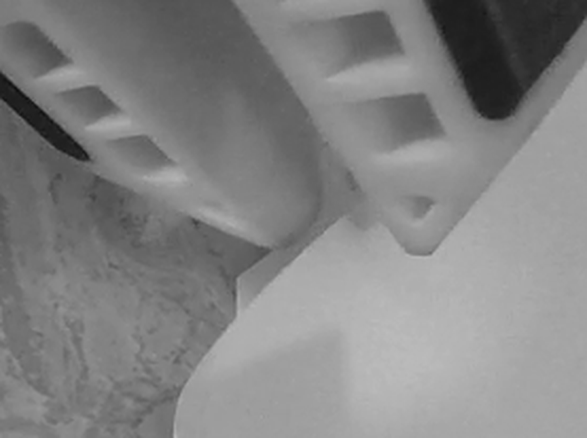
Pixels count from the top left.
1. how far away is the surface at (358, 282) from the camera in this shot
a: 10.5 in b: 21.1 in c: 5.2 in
c
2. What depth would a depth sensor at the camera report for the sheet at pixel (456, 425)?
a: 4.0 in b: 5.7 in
b
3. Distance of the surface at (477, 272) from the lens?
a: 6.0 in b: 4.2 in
a
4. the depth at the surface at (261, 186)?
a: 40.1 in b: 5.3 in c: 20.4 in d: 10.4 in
b
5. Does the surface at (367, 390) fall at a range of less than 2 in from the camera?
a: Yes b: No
b
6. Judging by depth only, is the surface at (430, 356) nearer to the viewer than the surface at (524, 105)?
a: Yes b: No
b
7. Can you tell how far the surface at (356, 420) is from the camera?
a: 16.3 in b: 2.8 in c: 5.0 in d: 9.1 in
c
